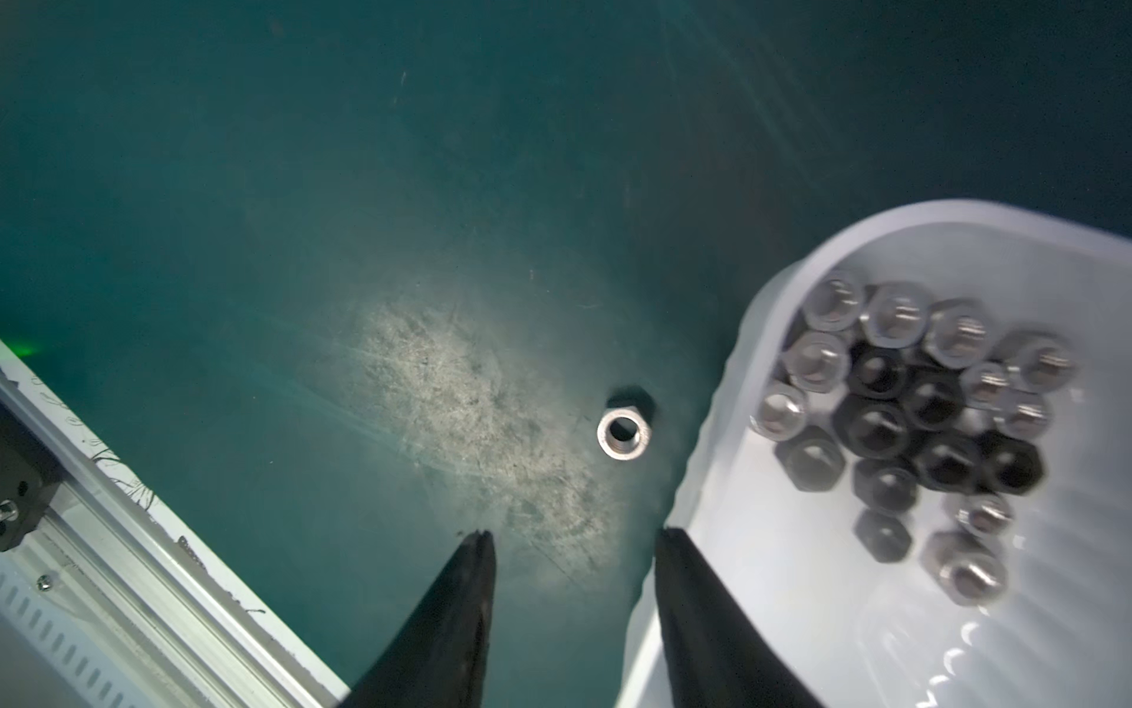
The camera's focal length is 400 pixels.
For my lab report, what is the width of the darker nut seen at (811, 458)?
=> 1.0 inches
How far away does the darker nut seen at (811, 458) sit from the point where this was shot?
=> 7.0 inches
